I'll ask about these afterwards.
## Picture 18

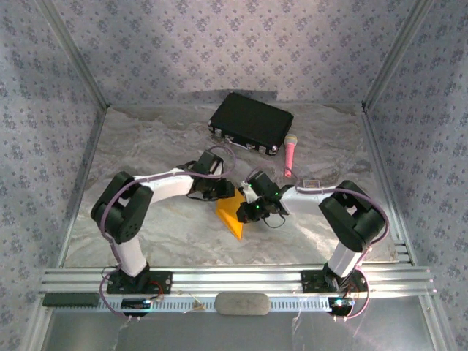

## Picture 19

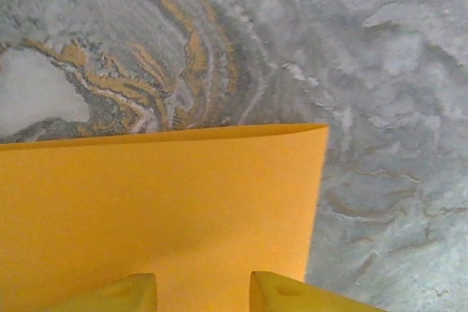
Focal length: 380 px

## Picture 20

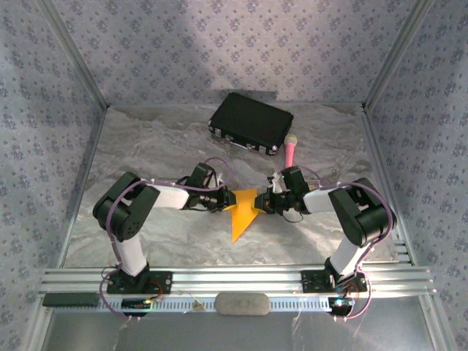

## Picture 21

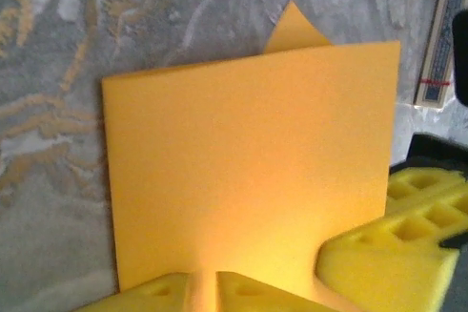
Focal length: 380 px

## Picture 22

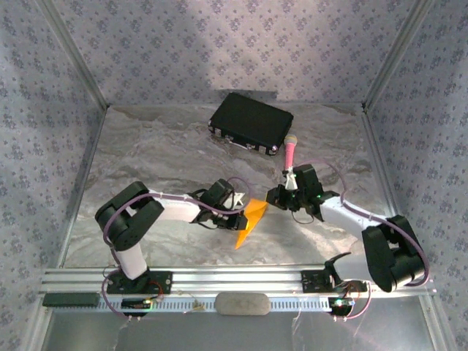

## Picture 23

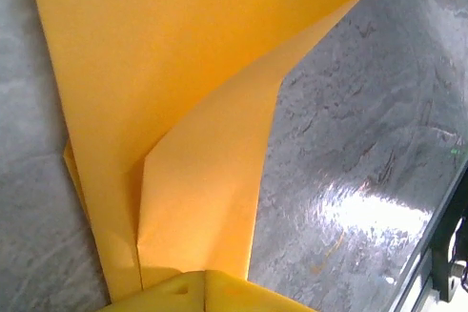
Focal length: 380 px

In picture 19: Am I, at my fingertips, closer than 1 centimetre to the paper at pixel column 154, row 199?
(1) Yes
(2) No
2
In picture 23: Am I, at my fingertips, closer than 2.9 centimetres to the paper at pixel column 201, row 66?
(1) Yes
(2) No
2
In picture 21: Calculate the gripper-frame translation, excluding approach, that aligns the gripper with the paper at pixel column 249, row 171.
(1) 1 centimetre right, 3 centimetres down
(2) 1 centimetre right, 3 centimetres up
2
